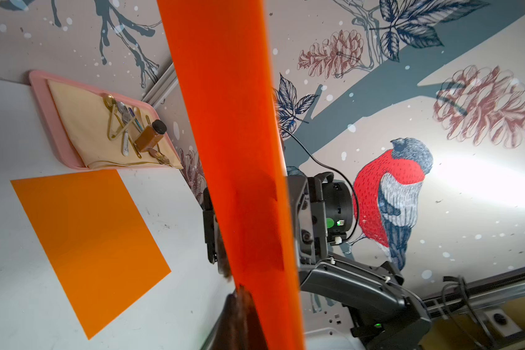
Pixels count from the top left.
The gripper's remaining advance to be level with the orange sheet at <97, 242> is 273 millimetres.
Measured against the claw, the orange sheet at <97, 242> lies left.
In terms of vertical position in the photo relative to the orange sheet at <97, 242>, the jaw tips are further down.
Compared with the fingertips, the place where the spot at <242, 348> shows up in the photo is lower.
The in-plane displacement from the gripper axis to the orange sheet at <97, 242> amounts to 287 millimetres left and 211 millimetres down.
